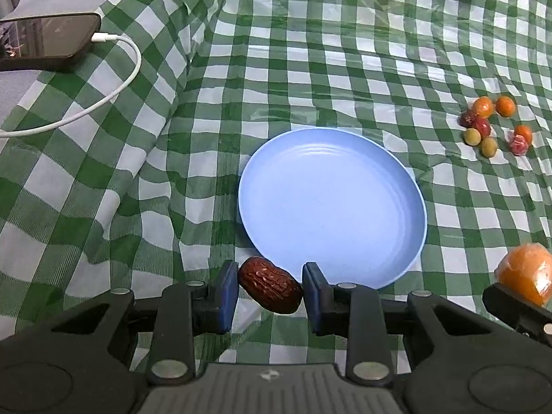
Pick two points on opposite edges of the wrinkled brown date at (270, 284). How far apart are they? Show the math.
Actual span ≈ 1.8 cm
Opposite edges: (259, 304), (280, 268)
Apparent span = sqrt((280 - 259)^2 + (304 - 268)^2) = 42 px
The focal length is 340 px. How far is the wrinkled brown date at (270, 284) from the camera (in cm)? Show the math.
Distance from the camera = focal length * actual span / apparent span = 340 * 1.8 / 42 = 14.6 cm
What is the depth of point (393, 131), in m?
0.44
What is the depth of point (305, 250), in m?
0.32
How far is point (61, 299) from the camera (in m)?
0.17
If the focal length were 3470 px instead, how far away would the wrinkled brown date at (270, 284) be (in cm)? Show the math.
Distance from the camera = focal length * actual span / apparent span = 3470 * 1.8 / 42 = 148.7 cm
